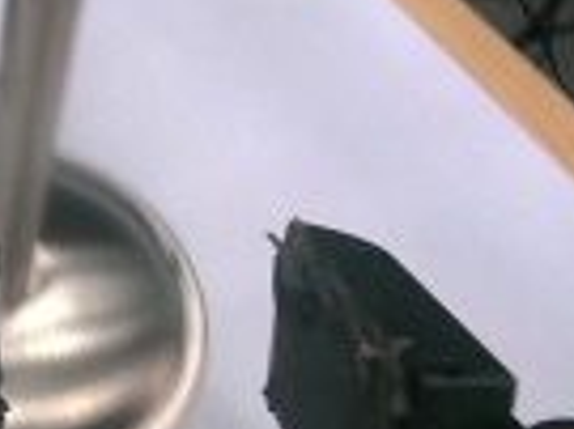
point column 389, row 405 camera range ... 78 mm
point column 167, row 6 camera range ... 437 mm
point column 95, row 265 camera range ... 330 mm
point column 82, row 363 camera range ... 306 mm
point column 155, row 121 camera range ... 392 mm
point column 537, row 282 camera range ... 405 mm
